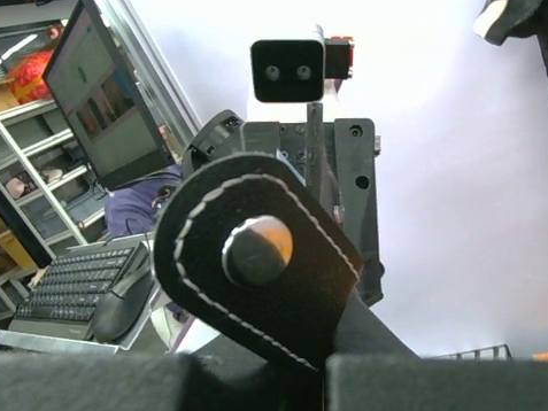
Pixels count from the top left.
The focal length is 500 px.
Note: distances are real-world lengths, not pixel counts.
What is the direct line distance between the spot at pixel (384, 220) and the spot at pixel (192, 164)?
42.1 cm

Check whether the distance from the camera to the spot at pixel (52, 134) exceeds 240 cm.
yep

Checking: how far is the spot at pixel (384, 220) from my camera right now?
71.1 cm

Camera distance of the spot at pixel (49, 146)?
433.7 cm

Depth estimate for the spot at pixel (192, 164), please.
35.5 cm

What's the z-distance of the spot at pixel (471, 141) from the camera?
61.0 cm

